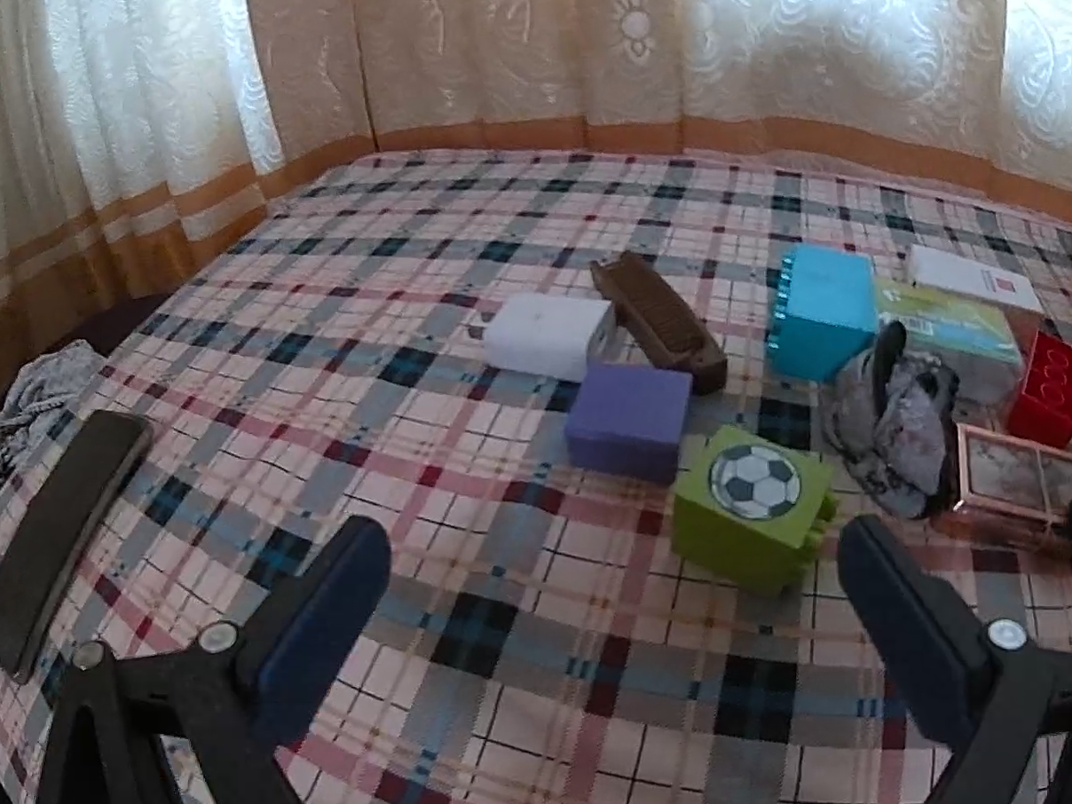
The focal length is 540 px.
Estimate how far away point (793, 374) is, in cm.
22.2
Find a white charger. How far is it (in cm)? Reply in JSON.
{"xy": [550, 335], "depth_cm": 21.9}
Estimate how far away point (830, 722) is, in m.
0.116
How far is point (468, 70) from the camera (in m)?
0.424
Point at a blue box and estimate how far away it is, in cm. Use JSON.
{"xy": [823, 311], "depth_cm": 20.7}
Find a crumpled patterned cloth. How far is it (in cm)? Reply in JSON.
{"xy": [890, 421], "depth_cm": 15.9}
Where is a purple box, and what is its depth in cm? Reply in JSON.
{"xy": [628, 421], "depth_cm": 18.2}
